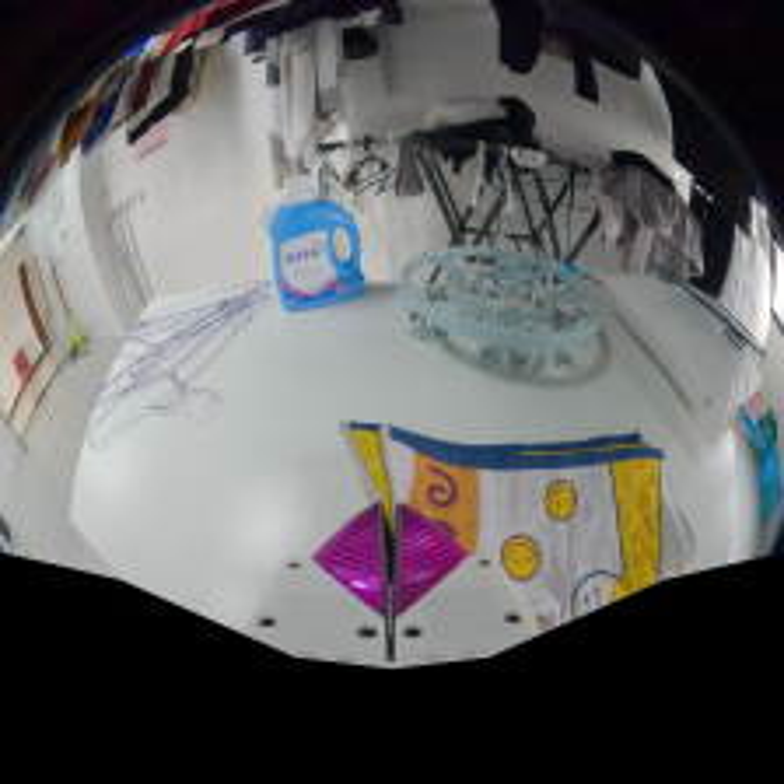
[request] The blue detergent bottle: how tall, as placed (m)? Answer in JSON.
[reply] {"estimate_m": 0.209}
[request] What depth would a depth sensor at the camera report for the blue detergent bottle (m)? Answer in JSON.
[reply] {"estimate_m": 0.447}
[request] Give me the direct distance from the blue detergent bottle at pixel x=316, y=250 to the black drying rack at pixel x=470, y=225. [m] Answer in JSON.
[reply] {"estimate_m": 1.126}
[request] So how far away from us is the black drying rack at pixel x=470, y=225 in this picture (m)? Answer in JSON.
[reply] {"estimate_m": 1.284}
